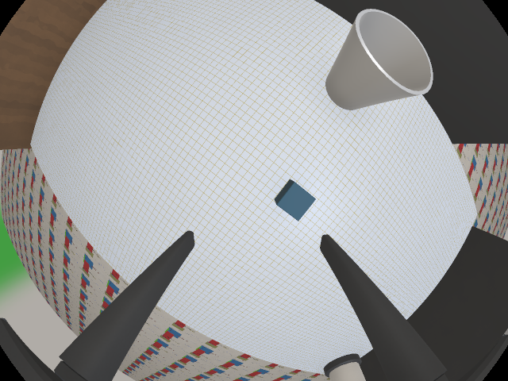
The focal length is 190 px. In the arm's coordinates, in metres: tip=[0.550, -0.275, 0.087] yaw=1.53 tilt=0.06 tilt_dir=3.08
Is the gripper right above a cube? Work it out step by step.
Cube: pixel (294, 200)
Spot straight below the gripper: (258, 208)
Error right in the image ≈ 0.034 m
Error up in the image ≈ 0.016 m
Image right, in the arm's axes = (cos(yaw), sin(yaw)) = (cos(1.53), sin(1.53)) = (0.041, 0.999)
Image up, in the arm's axes = (-sin(yaw), cos(yaw)) = (-0.999, 0.041)
Move = error right * image right + error up * image up = 0.034 * (0.041, 0.999) + 0.016 * (-0.999, 0.041) = (-0.015, 0.035) m
Target = tip + move = (0.550, -0.275) + (-0.015, 0.035) = (0.535, -0.240) m
Length of the move = sqrt((-0.015)^2 + 0.035^2) = 0.038 m
Lined up (within 0.02 m)? 0.038 >= 0.02, so no
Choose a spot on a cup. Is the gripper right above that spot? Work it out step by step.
Cup: pixel (393, 55)
Spot straight below the gripper: (258, 208)
Error right in the image ≈ 0.129 m
Error up in the image ≈ 0.169 m
Image right, in the arm's axes = (cos(yaw), sin(yaw)) = (cos(1.53), sin(1.53)) = (0.041, 0.999)
Image up, in the arm's axes = (-sin(yaw), cos(yaw)) = (-0.999, 0.041)
Move = error right * image right + error up * image up = 0.129 * (0.041, 0.999) + 0.169 * (-0.999, 0.041) = (-0.164, 0.136) m
Target = tip + move = (0.550, -0.275) + (-0.164, 0.136) = (0.386, -0.139) m
Length of the move = sqrt((-0.164)^2 + 0.136^2) = 0.213 m
Lined up (within 0.02 m)? 0.213 >= 0.02, so no
